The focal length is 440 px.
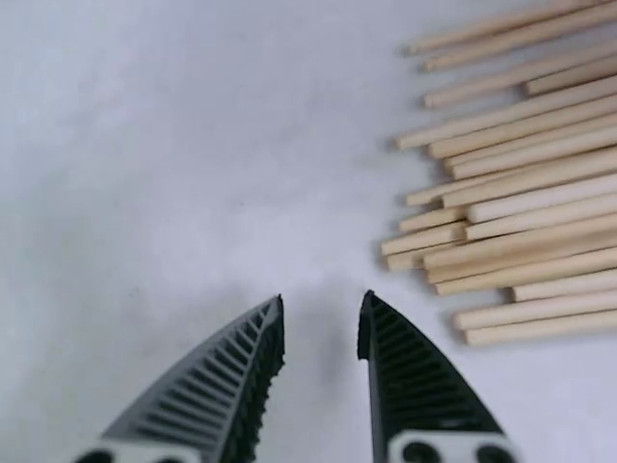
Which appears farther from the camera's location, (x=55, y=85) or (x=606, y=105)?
(x=55, y=85)

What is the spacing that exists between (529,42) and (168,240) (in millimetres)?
122

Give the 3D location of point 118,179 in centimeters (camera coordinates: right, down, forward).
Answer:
(-5.9, -1.5, 14.5)

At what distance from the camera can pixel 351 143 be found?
13.4 cm

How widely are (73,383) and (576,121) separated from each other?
0.166 meters

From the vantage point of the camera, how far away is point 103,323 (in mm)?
141

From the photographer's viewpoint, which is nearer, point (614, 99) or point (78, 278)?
point (614, 99)

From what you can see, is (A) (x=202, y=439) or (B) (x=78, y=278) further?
(B) (x=78, y=278)

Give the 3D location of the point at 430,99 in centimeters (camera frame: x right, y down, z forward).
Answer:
(3.8, -3.7, 12.8)

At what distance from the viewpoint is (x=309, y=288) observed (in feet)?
0.433

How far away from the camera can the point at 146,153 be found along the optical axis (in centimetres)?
14.4

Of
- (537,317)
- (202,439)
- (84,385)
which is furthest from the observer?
(84,385)

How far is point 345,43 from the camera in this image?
0.453 ft

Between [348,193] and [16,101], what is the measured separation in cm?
12.1

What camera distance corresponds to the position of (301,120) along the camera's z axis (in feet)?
0.452

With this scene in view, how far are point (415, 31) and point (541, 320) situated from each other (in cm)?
9.1

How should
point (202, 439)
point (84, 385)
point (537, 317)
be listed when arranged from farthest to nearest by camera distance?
point (84, 385)
point (537, 317)
point (202, 439)

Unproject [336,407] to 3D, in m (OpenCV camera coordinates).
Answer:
(0.011, 0.053, 0.128)

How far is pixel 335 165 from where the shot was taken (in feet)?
0.441

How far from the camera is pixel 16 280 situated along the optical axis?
0.146 m

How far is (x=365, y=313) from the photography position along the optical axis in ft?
0.377
